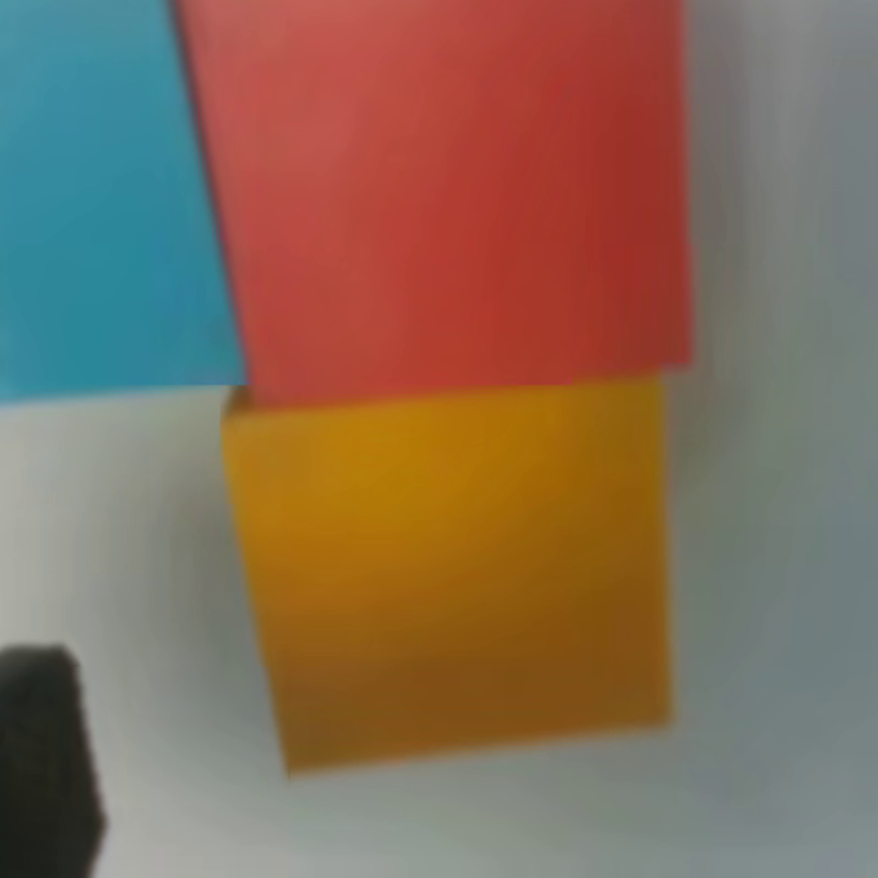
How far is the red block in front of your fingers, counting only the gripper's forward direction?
1.1 centimetres
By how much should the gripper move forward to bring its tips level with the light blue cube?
0.7 centimetres
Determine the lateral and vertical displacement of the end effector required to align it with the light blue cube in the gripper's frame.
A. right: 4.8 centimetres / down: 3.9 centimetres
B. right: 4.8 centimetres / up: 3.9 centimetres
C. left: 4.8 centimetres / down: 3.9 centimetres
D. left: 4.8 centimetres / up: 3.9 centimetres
D
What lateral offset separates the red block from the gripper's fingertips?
left: 1.5 centimetres
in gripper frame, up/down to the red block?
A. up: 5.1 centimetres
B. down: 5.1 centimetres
A
